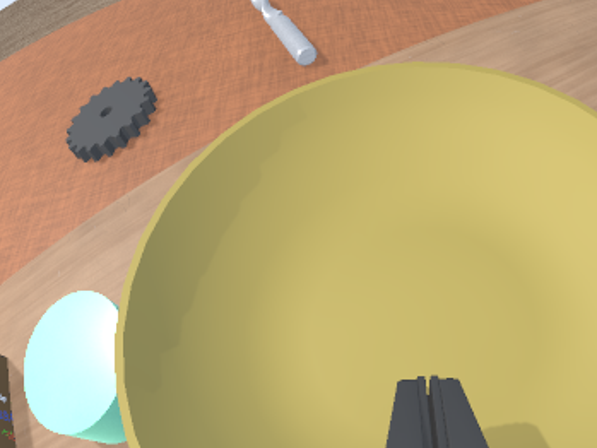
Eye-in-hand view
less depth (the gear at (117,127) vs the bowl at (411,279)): bowl
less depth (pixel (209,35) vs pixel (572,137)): pixel (572,137)
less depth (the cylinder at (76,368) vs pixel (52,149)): cylinder at (76,368)
